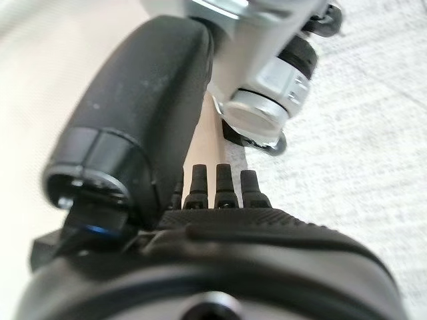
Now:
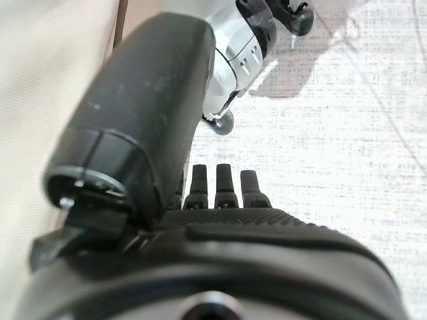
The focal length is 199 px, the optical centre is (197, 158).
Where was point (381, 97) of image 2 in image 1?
out of view
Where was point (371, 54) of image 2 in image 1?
[415, 32]
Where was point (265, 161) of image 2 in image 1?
[334, 171]
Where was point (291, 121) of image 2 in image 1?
[350, 122]
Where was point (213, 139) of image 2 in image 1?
[269, 162]
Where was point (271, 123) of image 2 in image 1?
[328, 131]
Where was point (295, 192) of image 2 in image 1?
[378, 196]
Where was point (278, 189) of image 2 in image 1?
[358, 198]
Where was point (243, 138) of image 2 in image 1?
[302, 153]
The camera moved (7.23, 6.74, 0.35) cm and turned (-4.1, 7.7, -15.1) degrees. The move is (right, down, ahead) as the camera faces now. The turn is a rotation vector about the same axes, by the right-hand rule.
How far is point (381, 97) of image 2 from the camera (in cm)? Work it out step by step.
Match in image 1: out of view, so can't triangulate
Estimated depth ≈ 49.8 cm
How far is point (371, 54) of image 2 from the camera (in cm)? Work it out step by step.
Match in image 1: (415, 32)
Lens distortion: too large to triangulate
Estimated depth ≈ 50.2 cm
